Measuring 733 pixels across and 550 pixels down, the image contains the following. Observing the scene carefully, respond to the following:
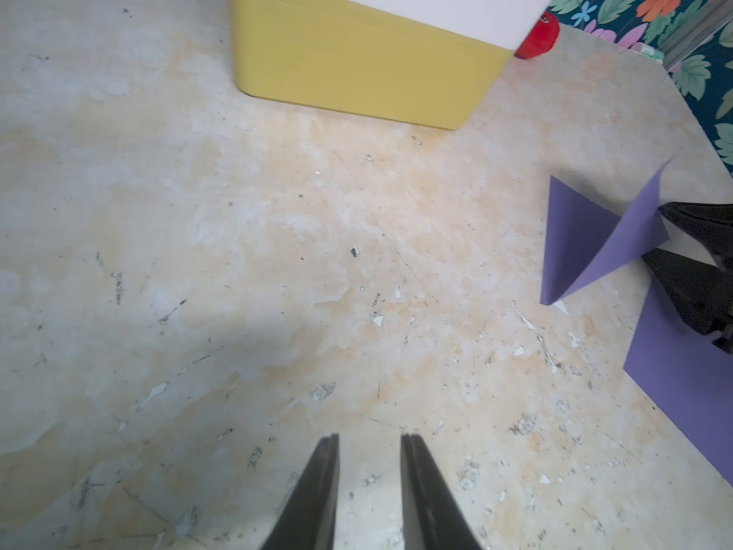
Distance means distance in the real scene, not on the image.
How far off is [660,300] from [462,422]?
0.263 m

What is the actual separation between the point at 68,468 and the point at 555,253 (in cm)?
34.3

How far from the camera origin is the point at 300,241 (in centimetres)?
20.3

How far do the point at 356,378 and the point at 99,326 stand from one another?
5.21 inches

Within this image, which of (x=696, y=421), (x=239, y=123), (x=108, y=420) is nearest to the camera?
(x=108, y=420)

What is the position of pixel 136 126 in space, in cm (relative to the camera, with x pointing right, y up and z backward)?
(-14.4, 8.8, -19.8)

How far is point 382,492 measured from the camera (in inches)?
6.45

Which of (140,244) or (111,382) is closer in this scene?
(111,382)

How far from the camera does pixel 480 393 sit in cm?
20.2

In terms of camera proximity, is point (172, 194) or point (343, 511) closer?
point (343, 511)

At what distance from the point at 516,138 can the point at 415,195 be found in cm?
15.7

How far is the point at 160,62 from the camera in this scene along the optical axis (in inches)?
8.68

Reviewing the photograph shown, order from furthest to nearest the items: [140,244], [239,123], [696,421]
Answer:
1. [696,421]
2. [239,123]
3. [140,244]

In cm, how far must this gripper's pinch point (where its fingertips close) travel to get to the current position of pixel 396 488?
9.3

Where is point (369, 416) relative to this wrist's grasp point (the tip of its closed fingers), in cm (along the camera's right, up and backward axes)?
(-0.1, -2.5, -8.1)

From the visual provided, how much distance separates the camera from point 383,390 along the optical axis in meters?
0.183

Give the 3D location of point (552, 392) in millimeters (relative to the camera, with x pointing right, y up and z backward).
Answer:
(136, -80, -218)

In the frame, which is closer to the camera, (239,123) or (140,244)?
(140,244)

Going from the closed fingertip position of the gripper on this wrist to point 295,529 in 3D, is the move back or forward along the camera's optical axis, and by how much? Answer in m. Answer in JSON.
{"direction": "back", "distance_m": 0.033}

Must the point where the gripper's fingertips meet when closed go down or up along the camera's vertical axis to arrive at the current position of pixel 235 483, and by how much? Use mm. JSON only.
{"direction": "down", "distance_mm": 42}

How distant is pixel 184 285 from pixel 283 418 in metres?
0.087

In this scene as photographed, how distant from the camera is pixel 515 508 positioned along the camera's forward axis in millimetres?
181

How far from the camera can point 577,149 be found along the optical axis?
34.9 cm

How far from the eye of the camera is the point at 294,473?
0.156 meters

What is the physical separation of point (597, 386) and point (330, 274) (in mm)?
222

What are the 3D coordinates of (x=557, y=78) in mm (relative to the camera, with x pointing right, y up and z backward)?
(253, 244, -397)

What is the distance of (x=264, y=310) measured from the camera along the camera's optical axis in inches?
7.12
